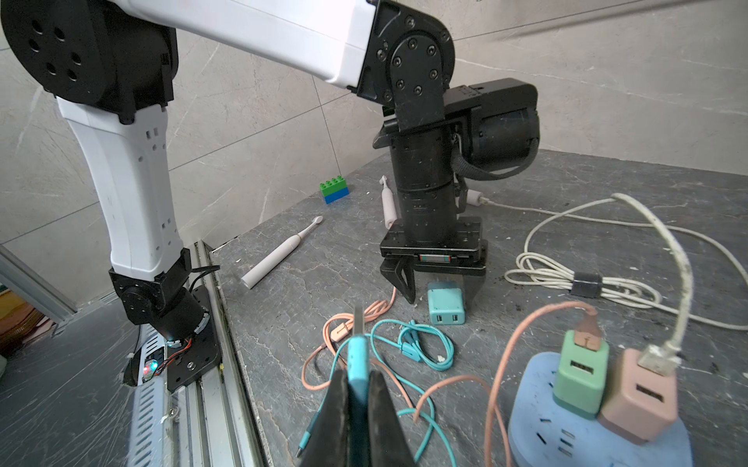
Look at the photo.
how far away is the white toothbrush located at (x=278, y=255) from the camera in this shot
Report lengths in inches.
Maybe 19.9 inches.
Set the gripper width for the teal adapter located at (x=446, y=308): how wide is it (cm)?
I'd put it at 4.2 centimetres.
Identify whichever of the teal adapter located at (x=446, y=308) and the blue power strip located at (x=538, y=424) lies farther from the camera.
The teal adapter is the more distant one.
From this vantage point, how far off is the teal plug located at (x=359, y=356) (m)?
0.087 metres from the camera.
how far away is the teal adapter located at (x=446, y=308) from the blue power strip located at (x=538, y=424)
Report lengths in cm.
Best guess: 12.7 centimetres.
